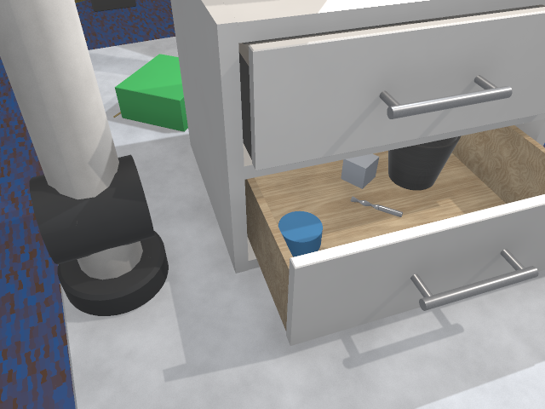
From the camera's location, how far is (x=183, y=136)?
28.93 inches

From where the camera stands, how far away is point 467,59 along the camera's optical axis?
418mm

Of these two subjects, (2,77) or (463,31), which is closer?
(463,31)

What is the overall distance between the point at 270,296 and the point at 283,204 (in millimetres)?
134

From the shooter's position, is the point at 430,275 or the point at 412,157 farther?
the point at 412,157

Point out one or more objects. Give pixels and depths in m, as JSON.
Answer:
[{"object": "cylinder", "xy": [301, 232], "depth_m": 0.513}]

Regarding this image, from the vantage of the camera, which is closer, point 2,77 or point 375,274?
point 375,274

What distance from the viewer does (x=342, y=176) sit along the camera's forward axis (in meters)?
0.622

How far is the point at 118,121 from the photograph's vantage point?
2.520 ft

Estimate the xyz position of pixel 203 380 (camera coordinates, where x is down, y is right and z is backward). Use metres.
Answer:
(0.165, -0.064, -0.430)

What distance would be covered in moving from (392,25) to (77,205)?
0.526 metres

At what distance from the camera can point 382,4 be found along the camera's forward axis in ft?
1.219

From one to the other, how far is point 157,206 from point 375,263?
0.328 m

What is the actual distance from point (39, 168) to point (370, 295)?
194.5cm

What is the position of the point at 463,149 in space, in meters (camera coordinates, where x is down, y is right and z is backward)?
(-0.078, 0.270, -0.647)

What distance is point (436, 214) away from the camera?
575 millimetres

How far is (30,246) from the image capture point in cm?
165.7

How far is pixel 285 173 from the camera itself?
0.635 metres
